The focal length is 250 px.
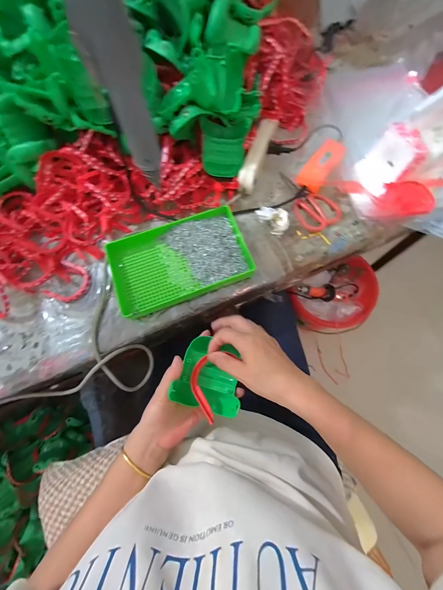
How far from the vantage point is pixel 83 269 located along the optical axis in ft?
1.58

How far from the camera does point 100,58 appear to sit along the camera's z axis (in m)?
0.20

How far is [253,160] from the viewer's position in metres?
0.50

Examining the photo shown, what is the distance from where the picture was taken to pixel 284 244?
50.2 cm

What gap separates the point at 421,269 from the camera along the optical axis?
1.93 meters

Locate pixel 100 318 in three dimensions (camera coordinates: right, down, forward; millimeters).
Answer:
(-223, 44, 456)

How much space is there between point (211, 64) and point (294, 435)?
66.4 cm

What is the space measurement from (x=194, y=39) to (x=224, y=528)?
0.67m

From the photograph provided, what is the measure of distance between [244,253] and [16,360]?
1.482 feet

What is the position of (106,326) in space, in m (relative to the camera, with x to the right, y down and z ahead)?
(-0.211, 0.057, 0.455)

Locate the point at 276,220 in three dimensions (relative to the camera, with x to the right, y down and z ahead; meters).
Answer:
(0.110, -0.150, 0.495)

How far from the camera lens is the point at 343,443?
26.8cm

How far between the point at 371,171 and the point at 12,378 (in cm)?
80.8

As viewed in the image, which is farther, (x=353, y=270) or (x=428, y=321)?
(x=428, y=321)

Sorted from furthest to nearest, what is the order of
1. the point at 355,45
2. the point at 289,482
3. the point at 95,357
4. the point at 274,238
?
the point at 355,45, the point at 274,238, the point at 95,357, the point at 289,482

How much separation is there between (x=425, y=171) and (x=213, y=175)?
1.384ft

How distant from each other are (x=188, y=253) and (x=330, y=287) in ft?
2.17

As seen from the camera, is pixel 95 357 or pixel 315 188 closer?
pixel 95 357

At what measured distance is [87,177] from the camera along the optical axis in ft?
1.48

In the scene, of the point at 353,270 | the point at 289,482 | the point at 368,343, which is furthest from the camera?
the point at 368,343

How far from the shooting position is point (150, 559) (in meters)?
0.19

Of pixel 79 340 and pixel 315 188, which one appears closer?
pixel 79 340

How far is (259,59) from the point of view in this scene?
0.50m
